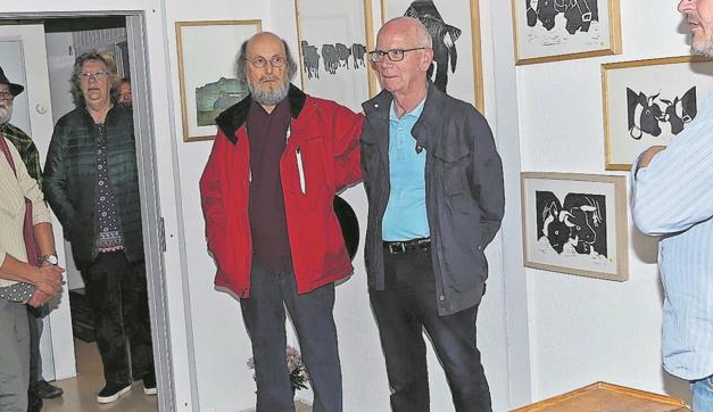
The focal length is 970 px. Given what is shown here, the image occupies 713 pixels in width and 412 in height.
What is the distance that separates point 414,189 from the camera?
3514mm

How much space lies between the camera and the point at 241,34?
480 cm

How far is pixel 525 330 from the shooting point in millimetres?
3677

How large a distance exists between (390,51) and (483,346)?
48.8 inches

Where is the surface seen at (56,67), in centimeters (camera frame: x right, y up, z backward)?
(-211, 98, -675)

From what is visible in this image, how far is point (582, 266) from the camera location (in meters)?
3.42

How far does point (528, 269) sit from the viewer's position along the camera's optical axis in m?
3.67

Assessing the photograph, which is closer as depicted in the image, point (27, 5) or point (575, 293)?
point (575, 293)

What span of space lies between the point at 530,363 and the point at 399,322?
0.51m

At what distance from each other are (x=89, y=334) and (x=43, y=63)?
2020 millimetres

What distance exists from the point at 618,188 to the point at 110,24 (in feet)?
13.7

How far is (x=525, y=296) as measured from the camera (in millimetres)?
3671

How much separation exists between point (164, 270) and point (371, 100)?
5.20 ft

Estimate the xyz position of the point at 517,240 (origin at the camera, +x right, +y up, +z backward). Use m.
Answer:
(0.60, -0.13, -3.69)

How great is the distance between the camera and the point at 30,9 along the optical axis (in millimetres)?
4285

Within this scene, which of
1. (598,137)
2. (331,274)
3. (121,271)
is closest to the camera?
(598,137)

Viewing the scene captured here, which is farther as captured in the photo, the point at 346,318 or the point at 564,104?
the point at 346,318

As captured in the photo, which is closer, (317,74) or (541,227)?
(541,227)

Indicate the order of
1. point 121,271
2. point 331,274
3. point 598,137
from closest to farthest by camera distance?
point 598,137
point 331,274
point 121,271

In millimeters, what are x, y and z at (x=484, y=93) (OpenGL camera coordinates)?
(486, 426, -3773)

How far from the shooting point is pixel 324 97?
4.61 meters

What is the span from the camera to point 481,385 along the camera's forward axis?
3584mm

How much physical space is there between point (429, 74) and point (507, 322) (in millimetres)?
1033
